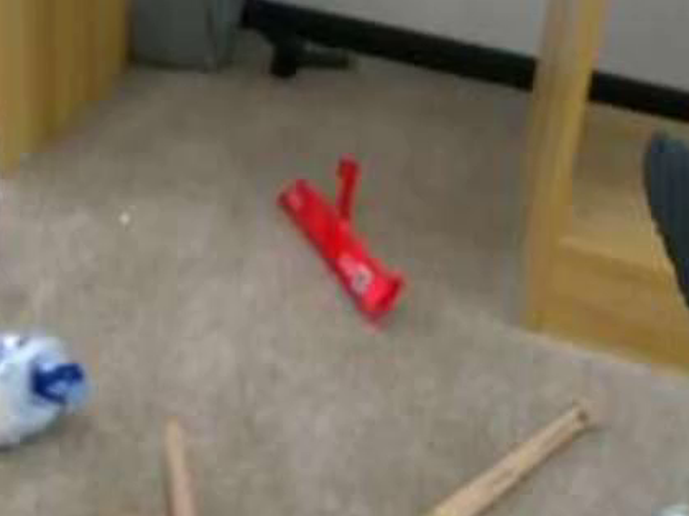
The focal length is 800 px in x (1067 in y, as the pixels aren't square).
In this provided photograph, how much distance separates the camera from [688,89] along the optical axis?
1.425m

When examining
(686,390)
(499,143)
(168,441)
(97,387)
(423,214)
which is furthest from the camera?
(499,143)

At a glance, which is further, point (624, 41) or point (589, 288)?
point (624, 41)

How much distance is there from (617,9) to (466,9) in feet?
0.836

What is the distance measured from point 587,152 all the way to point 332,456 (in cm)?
51.8

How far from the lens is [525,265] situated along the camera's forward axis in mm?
955

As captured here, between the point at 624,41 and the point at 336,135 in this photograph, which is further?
the point at 624,41

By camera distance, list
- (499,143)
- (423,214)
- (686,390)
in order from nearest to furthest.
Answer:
(686,390), (423,214), (499,143)

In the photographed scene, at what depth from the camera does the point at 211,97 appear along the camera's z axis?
4.119ft

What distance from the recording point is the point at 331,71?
4.621ft

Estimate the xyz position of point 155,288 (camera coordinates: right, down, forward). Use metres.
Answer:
(-0.210, 0.025, 0.859)

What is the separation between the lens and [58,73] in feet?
3.532

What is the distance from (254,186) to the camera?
105.6cm

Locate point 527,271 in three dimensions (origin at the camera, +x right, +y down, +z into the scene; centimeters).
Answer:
(20.0, 1.0, 92.1)

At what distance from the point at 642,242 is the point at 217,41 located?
730 millimetres

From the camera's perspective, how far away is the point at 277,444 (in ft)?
2.369

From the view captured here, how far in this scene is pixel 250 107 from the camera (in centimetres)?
124.3

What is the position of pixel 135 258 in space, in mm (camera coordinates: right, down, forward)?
(-242, 1, 895)

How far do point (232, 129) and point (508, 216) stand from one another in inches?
16.18

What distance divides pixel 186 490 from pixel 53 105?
67.1 cm

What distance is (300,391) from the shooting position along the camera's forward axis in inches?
30.61

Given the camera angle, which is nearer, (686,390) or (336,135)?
(686,390)

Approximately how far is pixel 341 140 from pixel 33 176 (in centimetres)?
45.4
